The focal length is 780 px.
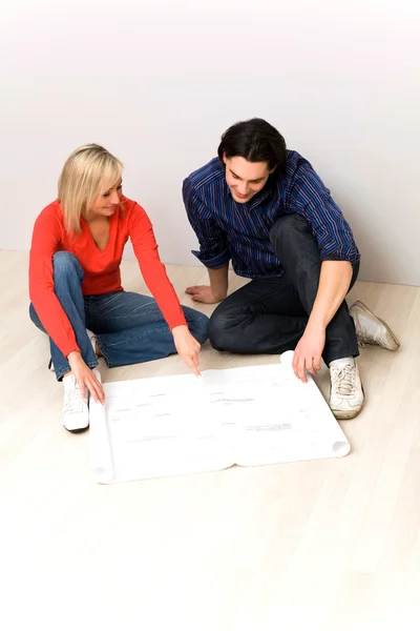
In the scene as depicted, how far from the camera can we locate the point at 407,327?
232cm

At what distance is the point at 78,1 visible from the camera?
2525 millimetres

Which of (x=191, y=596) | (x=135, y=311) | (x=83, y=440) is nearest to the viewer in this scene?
(x=191, y=596)

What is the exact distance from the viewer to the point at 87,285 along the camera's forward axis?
2219 mm

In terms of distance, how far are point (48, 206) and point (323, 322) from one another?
2.58ft

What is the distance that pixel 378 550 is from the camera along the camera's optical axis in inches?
58.7

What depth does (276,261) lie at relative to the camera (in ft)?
7.37

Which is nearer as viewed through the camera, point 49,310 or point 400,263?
point 49,310

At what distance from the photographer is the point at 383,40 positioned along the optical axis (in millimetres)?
2287

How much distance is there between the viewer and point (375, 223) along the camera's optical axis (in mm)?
2547

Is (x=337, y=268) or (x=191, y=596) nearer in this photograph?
(x=191, y=596)

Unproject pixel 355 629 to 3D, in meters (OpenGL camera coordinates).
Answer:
(0.25, -0.53, -1.33)

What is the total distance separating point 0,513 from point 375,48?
5.46 feet

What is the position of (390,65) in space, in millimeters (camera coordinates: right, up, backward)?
(535, 741, -2312)

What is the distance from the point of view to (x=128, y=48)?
8.30ft

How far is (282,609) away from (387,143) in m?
1.55

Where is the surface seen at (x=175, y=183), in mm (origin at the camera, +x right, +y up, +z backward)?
(-118, 455, -2686)

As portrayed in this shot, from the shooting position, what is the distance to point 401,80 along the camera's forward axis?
2.32 metres

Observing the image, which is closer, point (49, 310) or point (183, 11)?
point (49, 310)

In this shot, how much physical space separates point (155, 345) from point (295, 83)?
935 millimetres

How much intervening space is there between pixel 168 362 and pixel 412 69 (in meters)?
1.12

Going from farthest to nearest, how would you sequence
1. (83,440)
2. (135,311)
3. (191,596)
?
(135,311), (83,440), (191,596)

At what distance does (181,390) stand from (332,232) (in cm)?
56
